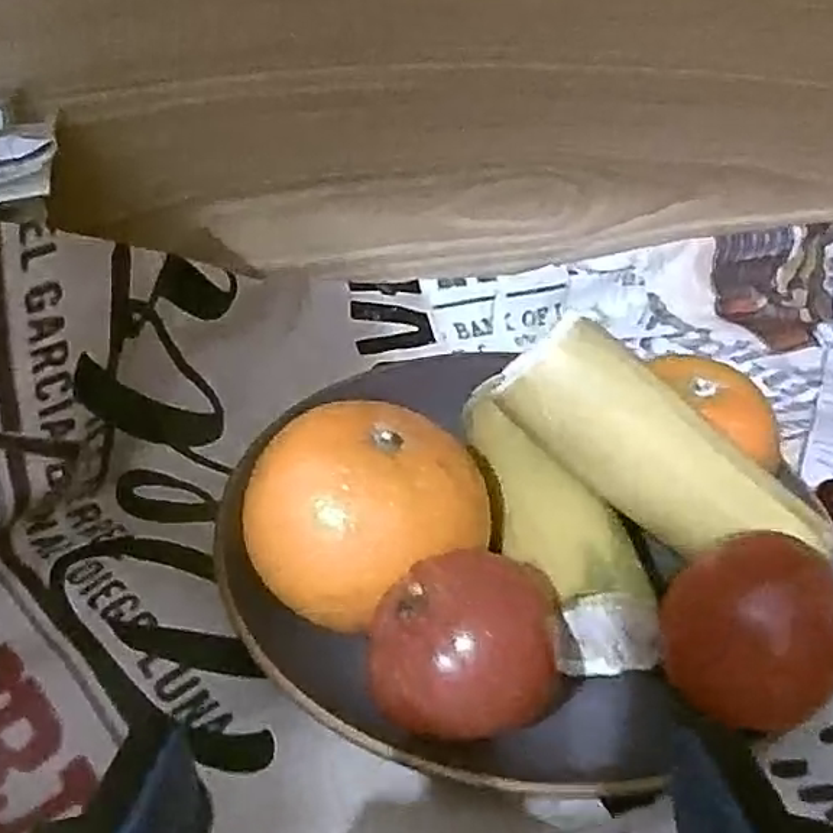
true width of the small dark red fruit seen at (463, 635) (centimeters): 4
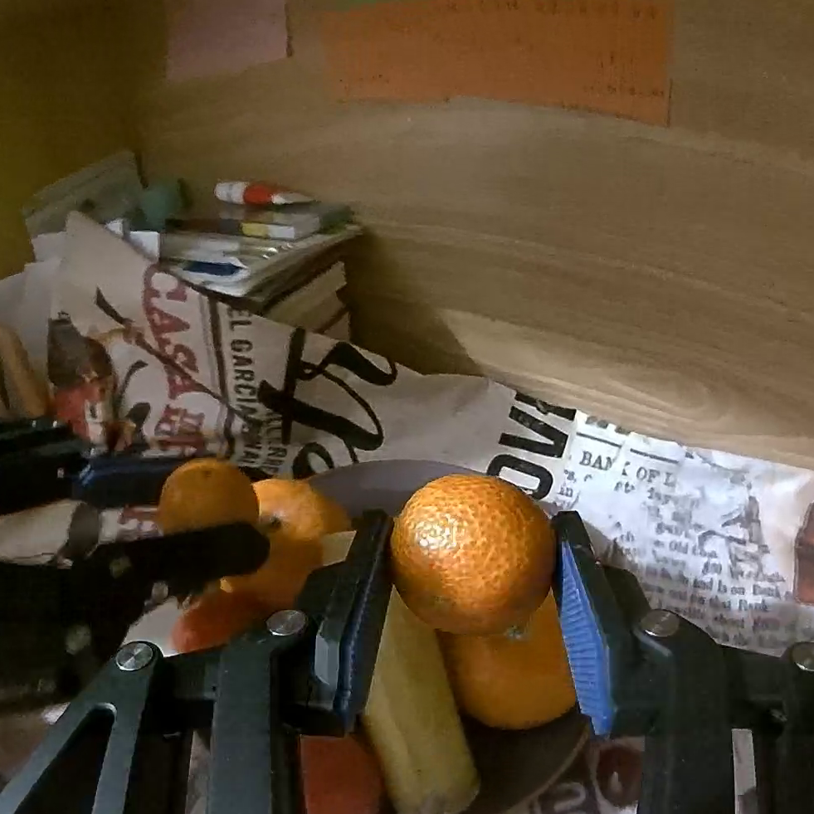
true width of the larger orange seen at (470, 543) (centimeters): 3
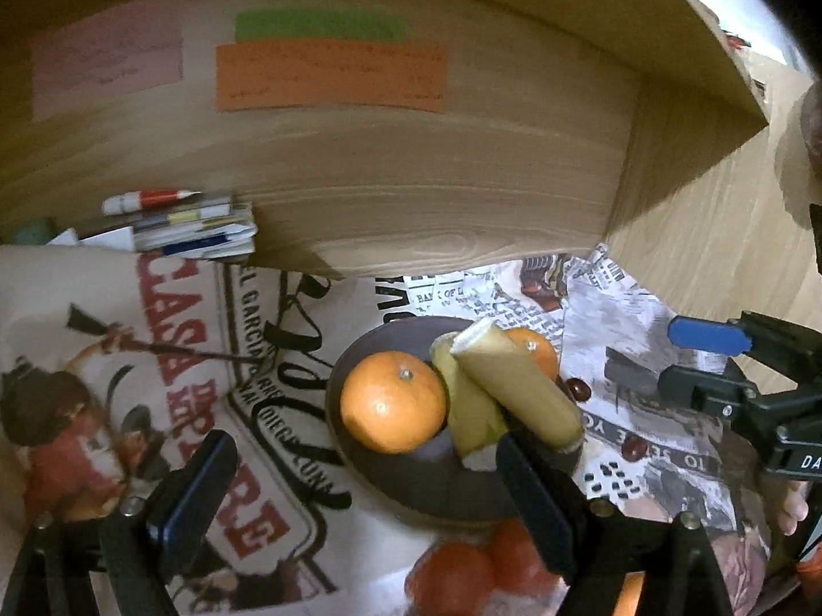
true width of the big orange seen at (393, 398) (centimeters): 6
